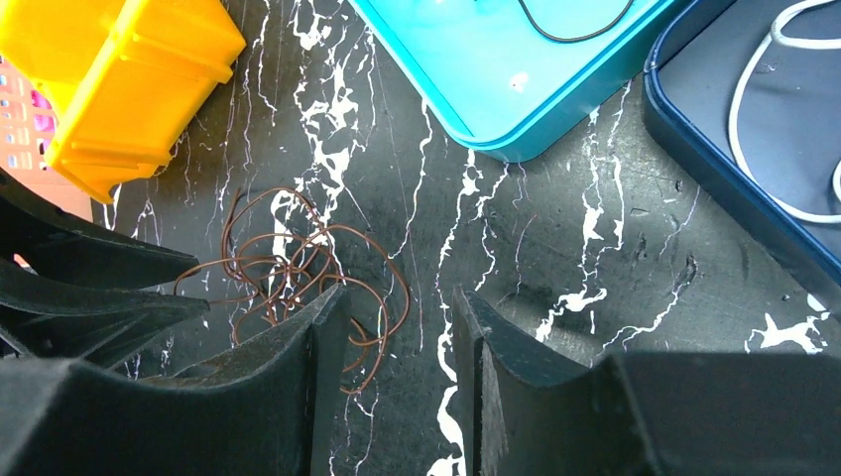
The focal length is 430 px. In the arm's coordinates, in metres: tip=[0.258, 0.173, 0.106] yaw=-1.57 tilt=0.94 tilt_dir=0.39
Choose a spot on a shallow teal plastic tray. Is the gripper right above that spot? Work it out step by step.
Shallow teal plastic tray: pixel (509, 84)
Spot straight below the gripper: (485, 270)
Offset right in the picture ≈ 0.015 m
Offset up in the picture ≈ 0.095 m
Picture right, in the arm's axes = (cos(yaw), sin(yaw)) = (cos(-1.57), sin(-1.57)) = (0.001, -1.000)
Picture up, in the arm's axes = (-sin(yaw), cos(yaw)) = (1.000, 0.001)
Move = offset right * picture right + offset up * picture up = 0.015 * (0.001, -1.000) + 0.095 * (1.000, 0.001) = (0.095, -0.015) m
Target = tip + move = (0.258, 0.173) + (0.095, -0.015) = (0.353, 0.158) m
Distance to move = sqrt(0.095^2 + (-0.015)^2) = 0.096 m
Lined up (within 0.02 m)? 0.096 >= 0.02, so no
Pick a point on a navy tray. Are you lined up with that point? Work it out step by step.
Navy tray: pixel (789, 116)
Spot straight below the gripper: (485, 270)
Offset right in the picture ≈ 0.128 m
Offset up in the picture ≈ 0.066 m
Picture right, in the arm's axes = (cos(yaw), sin(yaw)) = (cos(-1.57), sin(-1.57)) = (0.001, -1.000)
Picture up, in the arm's axes = (-sin(yaw), cos(yaw)) = (1.000, 0.001)
Move = offset right * picture right + offset up * picture up = 0.128 * (0.001, -1.000) + 0.066 * (1.000, 0.001) = (0.066, -0.128) m
Target = tip + move = (0.258, 0.173) + (0.066, -0.128) = (0.324, 0.045) m
Distance to move = sqrt(0.066^2 + (-0.128)^2) = 0.144 m
Lined up (within 0.02 m)? 0.144 >= 0.02, so no
